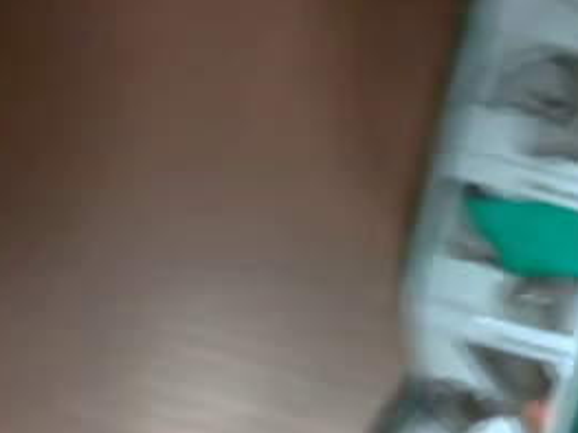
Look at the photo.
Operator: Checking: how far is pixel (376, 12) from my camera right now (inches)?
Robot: 9.4 in
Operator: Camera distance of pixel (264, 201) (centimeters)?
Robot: 24.6 cm
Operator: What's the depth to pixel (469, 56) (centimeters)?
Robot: 22.8 cm
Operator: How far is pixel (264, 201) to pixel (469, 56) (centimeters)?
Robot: 8.2 cm
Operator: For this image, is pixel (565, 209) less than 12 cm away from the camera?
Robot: no
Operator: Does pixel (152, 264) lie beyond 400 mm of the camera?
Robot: no
